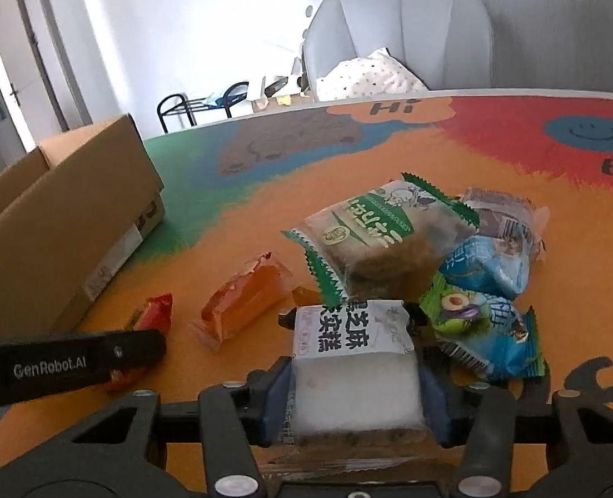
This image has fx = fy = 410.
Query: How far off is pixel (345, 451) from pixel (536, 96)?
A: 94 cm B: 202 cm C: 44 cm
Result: C
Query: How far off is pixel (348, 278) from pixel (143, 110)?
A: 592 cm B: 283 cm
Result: B
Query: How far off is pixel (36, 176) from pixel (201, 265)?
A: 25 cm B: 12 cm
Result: A
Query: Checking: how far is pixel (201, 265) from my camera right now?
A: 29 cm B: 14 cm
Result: A
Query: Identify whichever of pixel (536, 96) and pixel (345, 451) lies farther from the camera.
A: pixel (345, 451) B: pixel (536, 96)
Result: B
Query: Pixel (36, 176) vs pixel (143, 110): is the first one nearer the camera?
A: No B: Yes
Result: B
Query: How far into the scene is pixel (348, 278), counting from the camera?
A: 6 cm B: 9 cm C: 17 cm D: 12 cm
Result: C
